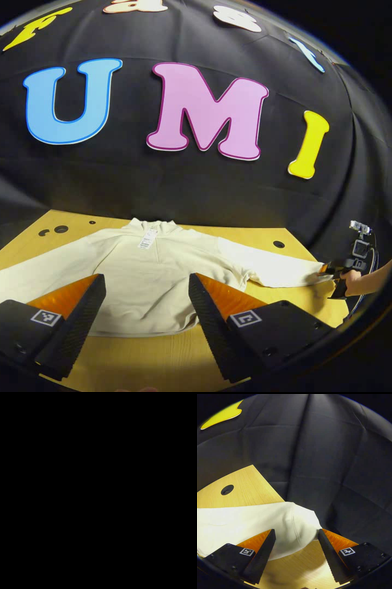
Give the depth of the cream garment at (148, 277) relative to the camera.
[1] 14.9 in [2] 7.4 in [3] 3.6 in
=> 1
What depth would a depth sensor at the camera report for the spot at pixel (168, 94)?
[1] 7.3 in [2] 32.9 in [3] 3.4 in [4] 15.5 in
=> 4
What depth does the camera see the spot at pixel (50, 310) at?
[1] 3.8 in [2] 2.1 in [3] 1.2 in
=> 2
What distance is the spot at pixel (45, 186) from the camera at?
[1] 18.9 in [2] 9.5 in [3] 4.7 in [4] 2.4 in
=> 1
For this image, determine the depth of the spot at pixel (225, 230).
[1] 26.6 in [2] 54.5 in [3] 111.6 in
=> 1
